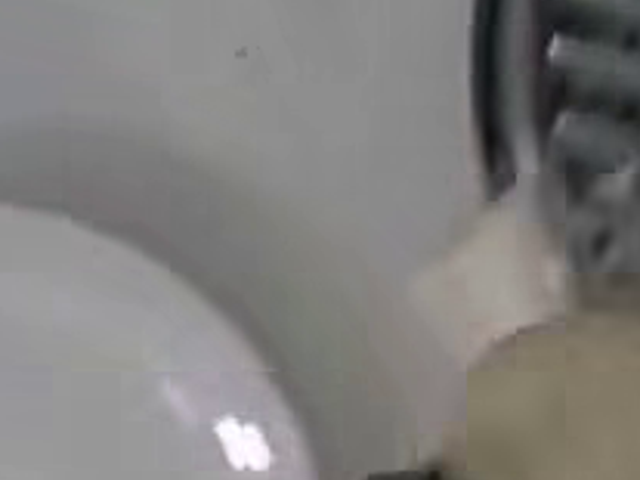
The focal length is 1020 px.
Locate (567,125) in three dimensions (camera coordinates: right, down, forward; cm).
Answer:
(8.2, -3.8, 33.3)

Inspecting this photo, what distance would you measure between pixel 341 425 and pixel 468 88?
170mm

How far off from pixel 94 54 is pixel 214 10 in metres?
0.06

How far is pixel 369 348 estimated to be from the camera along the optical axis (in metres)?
0.49

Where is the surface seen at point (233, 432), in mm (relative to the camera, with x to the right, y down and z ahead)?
(-36, 86, 479)

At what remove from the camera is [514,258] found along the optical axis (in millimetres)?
282

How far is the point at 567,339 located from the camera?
0.23m

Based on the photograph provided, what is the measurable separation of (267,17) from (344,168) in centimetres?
7.5

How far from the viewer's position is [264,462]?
0.48 m

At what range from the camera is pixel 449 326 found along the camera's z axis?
295 millimetres

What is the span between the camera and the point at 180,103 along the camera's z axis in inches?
19.00

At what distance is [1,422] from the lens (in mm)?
493

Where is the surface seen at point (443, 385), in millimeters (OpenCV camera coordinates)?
(60, 70, 491)

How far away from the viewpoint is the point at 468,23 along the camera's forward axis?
18.71 inches

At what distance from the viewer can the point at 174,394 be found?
1.579ft
